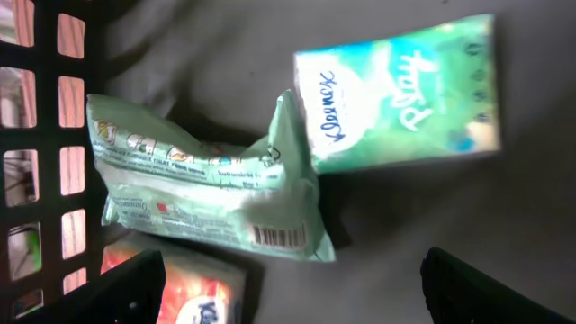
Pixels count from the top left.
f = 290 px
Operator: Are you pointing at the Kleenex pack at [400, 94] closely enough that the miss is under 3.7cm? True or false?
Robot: false
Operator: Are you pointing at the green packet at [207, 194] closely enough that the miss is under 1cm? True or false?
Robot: false
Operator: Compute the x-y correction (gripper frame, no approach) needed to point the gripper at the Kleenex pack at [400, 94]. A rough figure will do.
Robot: right by 5cm, up by 4cm
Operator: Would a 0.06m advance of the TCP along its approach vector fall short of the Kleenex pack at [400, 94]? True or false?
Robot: false
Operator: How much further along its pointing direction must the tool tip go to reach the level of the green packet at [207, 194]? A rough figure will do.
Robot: approximately 4cm
